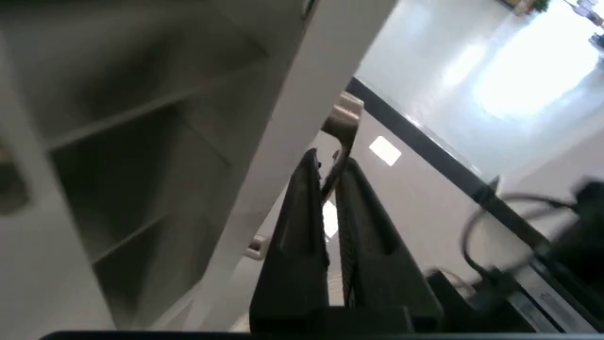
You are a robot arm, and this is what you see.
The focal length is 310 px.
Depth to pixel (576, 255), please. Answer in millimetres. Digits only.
207
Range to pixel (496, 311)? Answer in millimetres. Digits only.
217
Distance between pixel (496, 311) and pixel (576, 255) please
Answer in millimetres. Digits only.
64
